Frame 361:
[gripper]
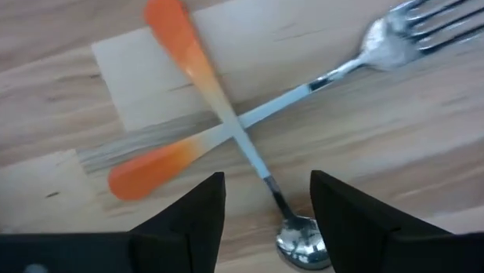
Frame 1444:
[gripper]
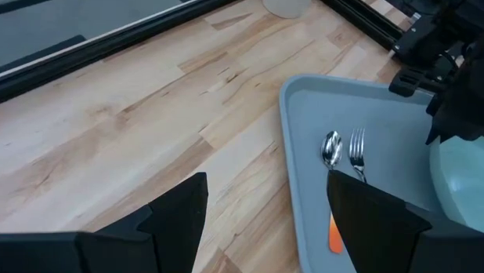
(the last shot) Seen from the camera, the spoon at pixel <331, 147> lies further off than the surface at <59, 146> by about 2.8 in.
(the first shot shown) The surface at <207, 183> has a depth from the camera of 3.6 in.
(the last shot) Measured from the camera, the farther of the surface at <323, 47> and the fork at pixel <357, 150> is the surface at <323, 47>.
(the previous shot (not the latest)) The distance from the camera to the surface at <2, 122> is 5.1 in.
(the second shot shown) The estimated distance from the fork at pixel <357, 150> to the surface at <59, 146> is 16.9 in.
